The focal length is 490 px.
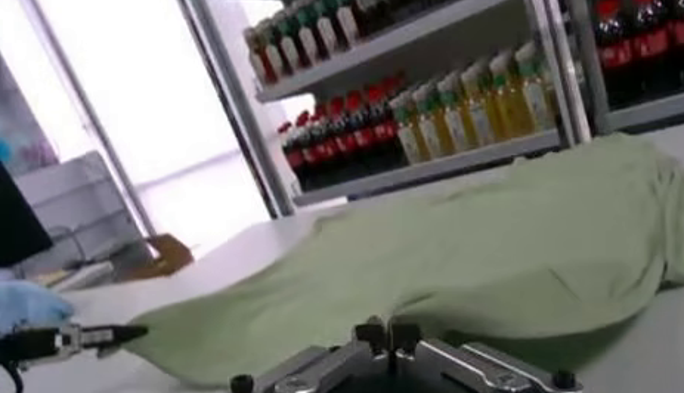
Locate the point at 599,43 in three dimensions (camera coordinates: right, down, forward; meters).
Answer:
(0.563, -0.333, 1.050)

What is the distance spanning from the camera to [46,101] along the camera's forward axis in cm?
337.1

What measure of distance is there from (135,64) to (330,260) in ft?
8.547

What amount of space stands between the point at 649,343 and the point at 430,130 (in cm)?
108.1

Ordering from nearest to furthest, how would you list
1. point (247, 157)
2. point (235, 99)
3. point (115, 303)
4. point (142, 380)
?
point (142, 380) < point (115, 303) < point (247, 157) < point (235, 99)

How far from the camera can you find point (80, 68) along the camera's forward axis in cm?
311.1

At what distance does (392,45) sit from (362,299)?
974mm

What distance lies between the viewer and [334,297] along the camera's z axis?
1.788ft

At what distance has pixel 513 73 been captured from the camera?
1.205m

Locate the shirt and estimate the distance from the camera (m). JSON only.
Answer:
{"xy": [489, 253], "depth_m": 0.496}

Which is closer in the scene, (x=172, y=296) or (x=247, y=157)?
(x=172, y=296)

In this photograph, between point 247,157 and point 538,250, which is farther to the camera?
point 247,157

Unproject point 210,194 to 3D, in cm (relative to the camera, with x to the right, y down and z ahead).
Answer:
(-77.0, -0.8, 295.7)

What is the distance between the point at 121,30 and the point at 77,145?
0.989 metres

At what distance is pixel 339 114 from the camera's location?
1.502 m

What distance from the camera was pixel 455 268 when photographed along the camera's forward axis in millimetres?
492

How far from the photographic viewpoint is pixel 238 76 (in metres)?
2.491

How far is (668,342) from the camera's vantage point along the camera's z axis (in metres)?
0.289
